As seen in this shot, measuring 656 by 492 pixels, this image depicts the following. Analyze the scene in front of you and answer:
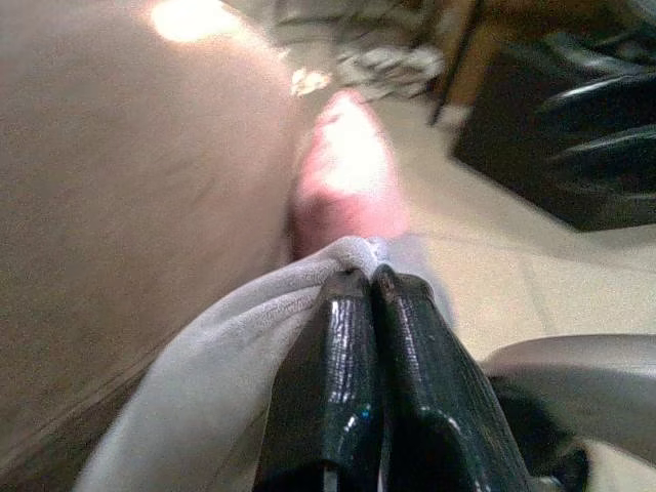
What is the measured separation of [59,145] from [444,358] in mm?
275

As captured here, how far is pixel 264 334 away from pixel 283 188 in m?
0.272

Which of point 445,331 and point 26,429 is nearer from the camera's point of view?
point 445,331

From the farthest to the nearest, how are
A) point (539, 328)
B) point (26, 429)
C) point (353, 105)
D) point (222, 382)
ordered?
point (539, 328) > point (353, 105) > point (26, 429) > point (222, 382)

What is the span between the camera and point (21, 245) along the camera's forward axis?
0.211 meters

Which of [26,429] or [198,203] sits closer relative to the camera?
[26,429]

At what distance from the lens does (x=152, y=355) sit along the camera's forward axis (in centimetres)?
23.0

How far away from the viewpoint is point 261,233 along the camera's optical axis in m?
0.331

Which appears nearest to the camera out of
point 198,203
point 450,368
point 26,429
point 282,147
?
point 450,368

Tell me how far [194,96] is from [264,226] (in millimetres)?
121

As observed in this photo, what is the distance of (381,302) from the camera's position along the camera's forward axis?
0.079 m

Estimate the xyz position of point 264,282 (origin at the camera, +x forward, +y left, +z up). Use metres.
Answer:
(0.114, 0.018, -0.009)

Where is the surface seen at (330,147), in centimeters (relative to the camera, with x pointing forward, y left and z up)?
(42.9, 0.0, 10.4)

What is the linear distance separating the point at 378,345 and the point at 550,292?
942 mm

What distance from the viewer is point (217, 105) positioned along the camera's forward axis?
35.0cm

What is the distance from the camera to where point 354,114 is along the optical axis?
1.642 ft

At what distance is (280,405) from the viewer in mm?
62

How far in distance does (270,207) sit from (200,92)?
113 mm

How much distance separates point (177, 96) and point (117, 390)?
225mm

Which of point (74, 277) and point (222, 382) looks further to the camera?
point (74, 277)

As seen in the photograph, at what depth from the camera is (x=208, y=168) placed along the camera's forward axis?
304 millimetres

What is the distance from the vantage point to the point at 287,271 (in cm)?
11.2

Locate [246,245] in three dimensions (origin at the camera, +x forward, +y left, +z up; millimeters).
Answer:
(314, 63, 2)
